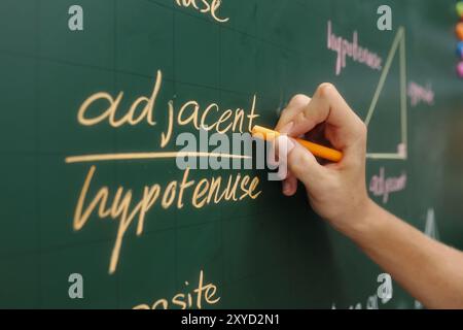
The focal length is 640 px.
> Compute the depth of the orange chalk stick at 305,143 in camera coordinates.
0.504 m
